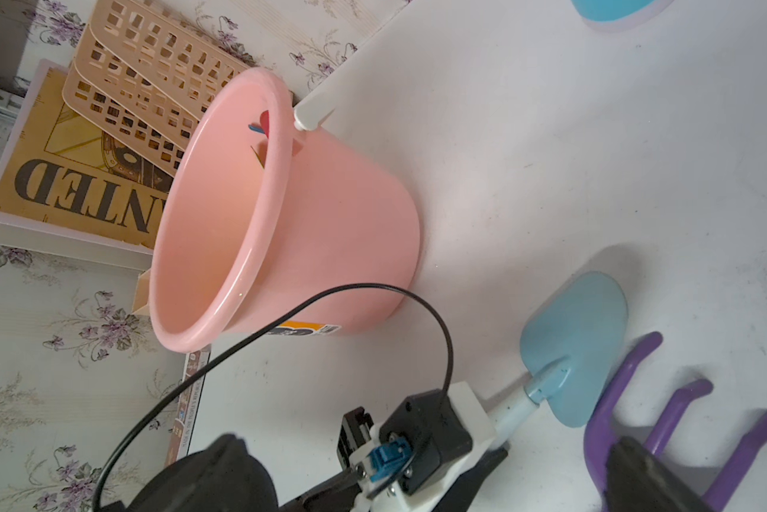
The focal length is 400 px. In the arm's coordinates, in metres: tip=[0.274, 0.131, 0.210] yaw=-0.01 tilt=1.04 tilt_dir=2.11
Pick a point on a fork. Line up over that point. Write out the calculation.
Fork: pixel (673, 418)
Where the gripper would land: (647, 420)
Error right in the picture ≈ 0.019 m
Error up in the picture ≈ 0.002 m
Picture right, in the arm's axes = (cos(yaw), sin(yaw)) = (cos(-0.01), sin(-0.01)) = (1.000, -0.010)
Picture up, in the arm's axes = (-sin(yaw), cos(yaw)) = (0.010, 1.000)
Move = error right × picture right + error up × picture up = 0.019 × (1.000, -0.010) + 0.002 × (0.010, 1.000) = (0.019, 0.002) m
Target = tip + move = (0.274, 0.131) + (0.019, 0.002) = (0.293, 0.133) m
Distance to move = √(0.019² + 0.002²) = 0.019 m
Lined up before moving (within 0.02 m)? 0.019 < 0.02, so yes
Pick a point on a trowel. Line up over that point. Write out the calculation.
Trowel: pixel (574, 344)
Where the gripper would land: (647, 420)
Error right in the picture ≈ -0.035 m
Error up in the picture ≈ 0.043 m
Picture right, in the arm's axes = (cos(yaw), sin(yaw)) = (cos(-0.01), sin(-0.01)) = (1.000, -0.010)
Picture up, in the arm's axes = (-sin(yaw), cos(yaw)) = (0.010, 1.000)
Move = error right × picture right + error up × picture up = -0.035 × (1.000, -0.010) + 0.043 × (0.010, 1.000) = (-0.035, 0.043) m
Target = tip + move = (0.274, 0.131) + (-0.035, 0.043) = (0.239, 0.174) m
Distance to move = √((-0.035)² + 0.043²) = 0.055 m
Lined up before moving (within 0.02 m)? 0.055 ≥ 0.02, so no
